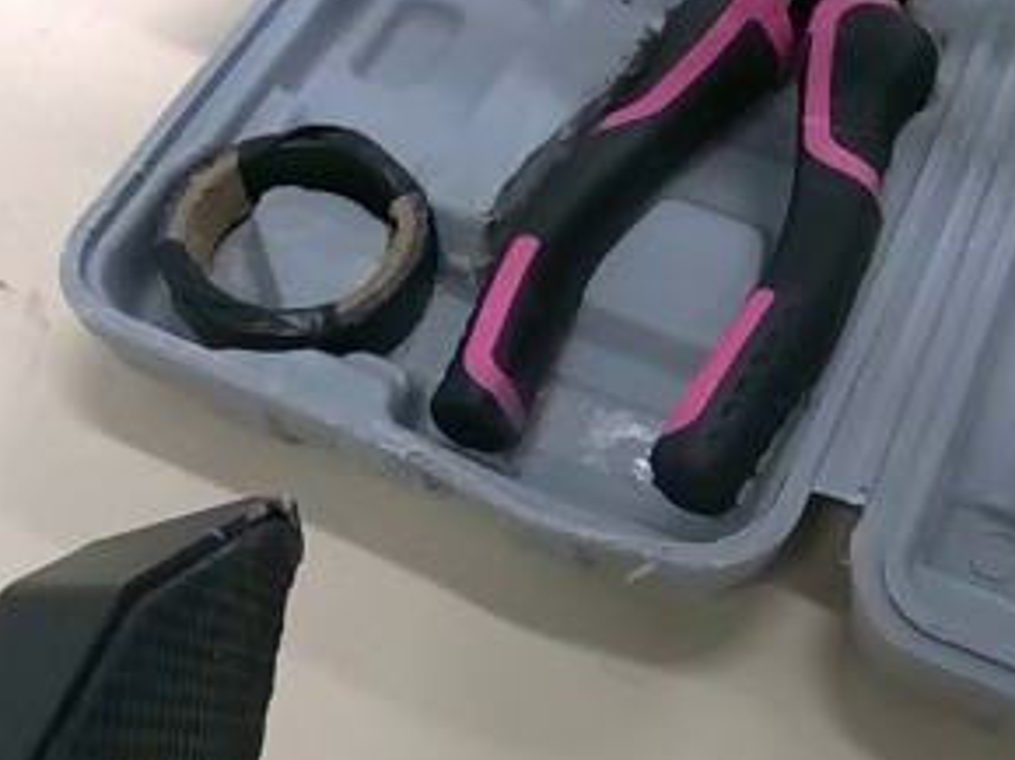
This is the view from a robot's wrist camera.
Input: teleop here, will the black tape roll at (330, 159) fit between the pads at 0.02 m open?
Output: No
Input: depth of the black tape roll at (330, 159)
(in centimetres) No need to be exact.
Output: 23 cm
